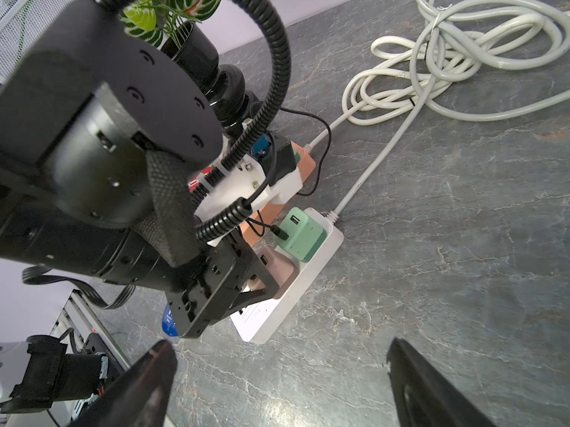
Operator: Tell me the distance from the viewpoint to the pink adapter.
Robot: 25.7 centimetres
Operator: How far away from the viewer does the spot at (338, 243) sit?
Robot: 30.1 centimetres
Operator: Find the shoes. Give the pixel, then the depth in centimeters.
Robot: can't see any shoes
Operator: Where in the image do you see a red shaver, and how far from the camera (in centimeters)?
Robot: no red shaver in this image
